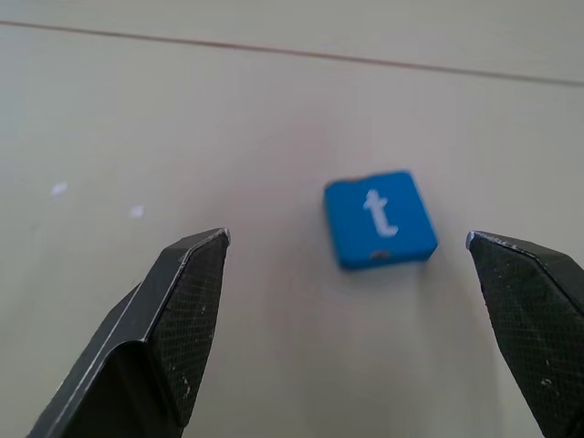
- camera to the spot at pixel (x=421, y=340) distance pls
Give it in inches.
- The camera is 3.6 in from the spot at pixel (x=421, y=340).
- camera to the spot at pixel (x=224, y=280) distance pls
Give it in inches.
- The camera is 3.9 in from the spot at pixel (x=224, y=280).
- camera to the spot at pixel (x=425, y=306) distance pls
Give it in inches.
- The camera is 3.9 in from the spot at pixel (x=425, y=306).
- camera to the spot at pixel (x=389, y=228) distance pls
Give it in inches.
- The camera is 4.1 in from the spot at pixel (x=389, y=228).
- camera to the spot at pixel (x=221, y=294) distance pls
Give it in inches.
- The camera is 3.8 in from the spot at pixel (x=221, y=294).
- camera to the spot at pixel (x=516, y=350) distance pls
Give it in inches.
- The camera is 3.0 in from the spot at pixel (x=516, y=350).
